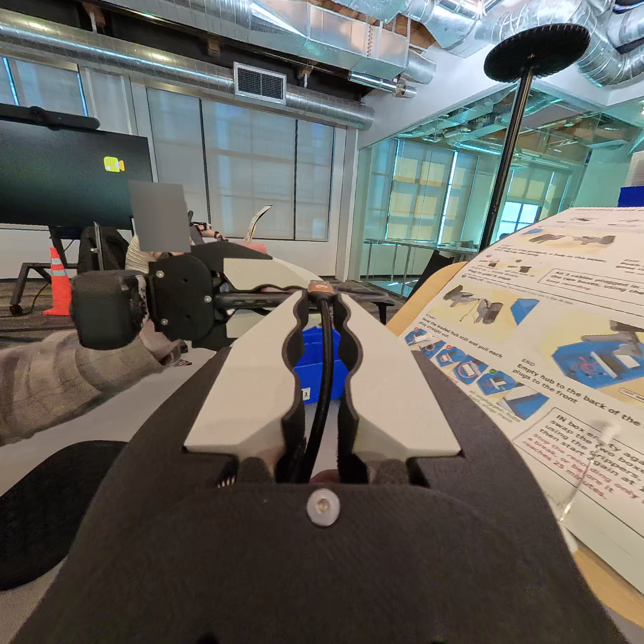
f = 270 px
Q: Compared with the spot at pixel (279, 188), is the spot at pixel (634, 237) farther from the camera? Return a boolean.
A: false
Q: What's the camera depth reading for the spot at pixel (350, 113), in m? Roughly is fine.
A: 4.2 m
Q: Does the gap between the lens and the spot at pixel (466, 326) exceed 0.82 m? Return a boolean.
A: false
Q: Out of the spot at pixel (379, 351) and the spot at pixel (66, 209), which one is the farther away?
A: the spot at pixel (66, 209)
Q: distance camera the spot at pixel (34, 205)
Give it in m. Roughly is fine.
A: 2.8 m
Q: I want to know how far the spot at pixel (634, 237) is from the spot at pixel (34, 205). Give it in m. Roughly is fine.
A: 4.2 m
